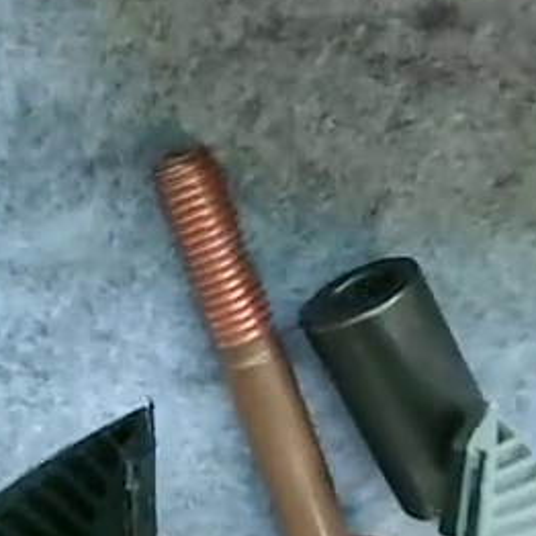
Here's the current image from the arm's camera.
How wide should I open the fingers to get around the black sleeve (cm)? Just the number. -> 1.6
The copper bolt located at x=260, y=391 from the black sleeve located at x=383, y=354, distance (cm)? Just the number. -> 1.7
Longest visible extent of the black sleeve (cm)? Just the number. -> 3.0
